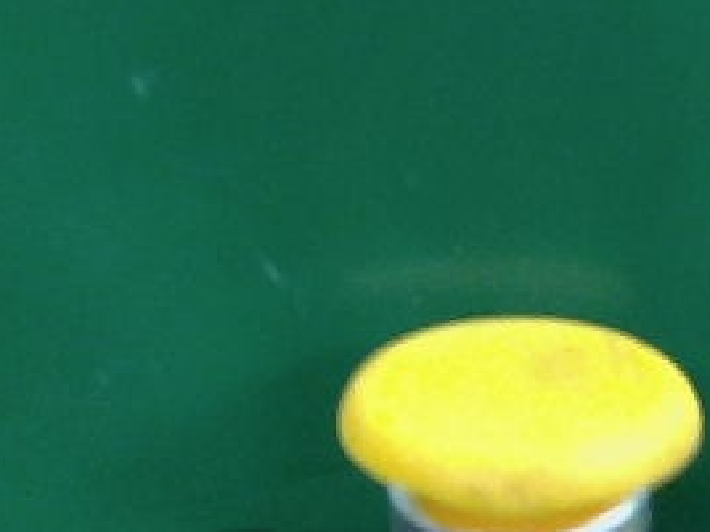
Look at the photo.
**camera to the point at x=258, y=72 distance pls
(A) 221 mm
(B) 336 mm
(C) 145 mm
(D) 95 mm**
C

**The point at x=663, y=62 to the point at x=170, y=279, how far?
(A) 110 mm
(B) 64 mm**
B

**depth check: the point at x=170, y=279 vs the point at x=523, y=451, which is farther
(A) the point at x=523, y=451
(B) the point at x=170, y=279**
B

